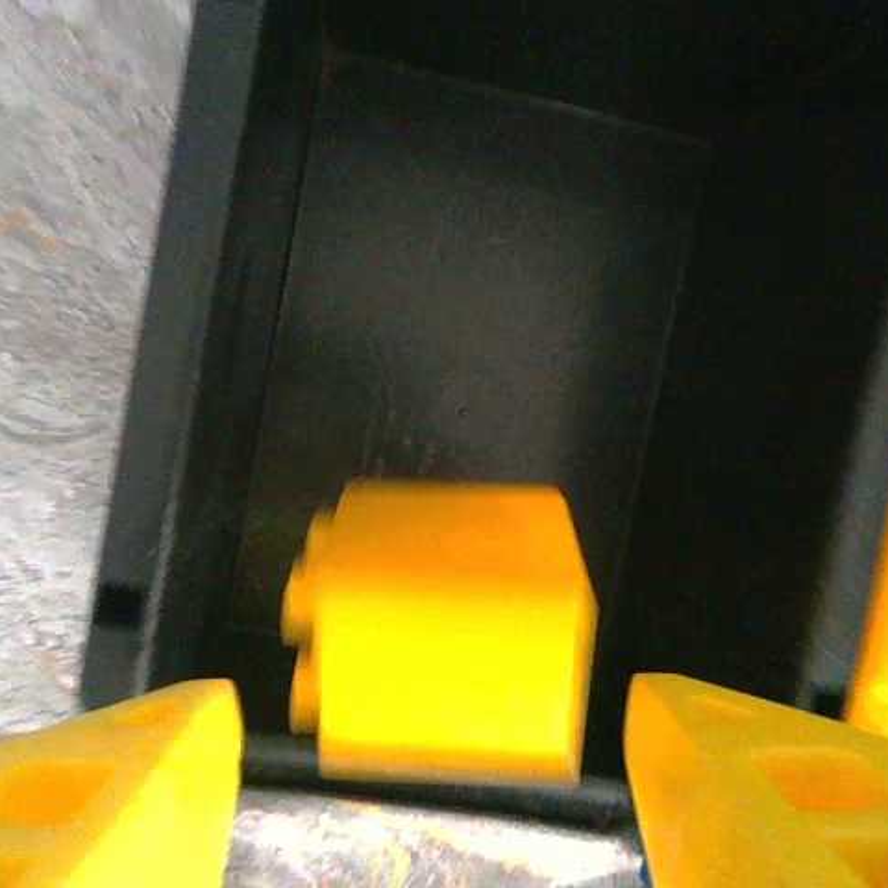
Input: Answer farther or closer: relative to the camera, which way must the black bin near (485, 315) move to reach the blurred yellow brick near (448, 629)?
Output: closer
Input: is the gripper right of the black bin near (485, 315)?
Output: no
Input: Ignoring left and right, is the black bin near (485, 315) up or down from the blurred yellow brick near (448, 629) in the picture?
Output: up
